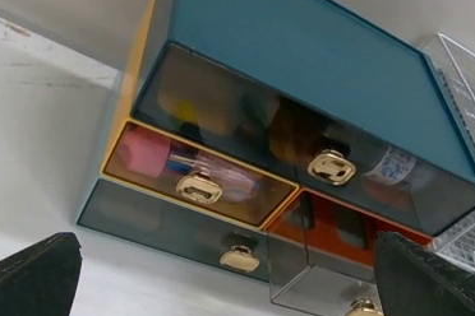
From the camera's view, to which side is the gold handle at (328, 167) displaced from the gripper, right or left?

right

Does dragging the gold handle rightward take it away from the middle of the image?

yes

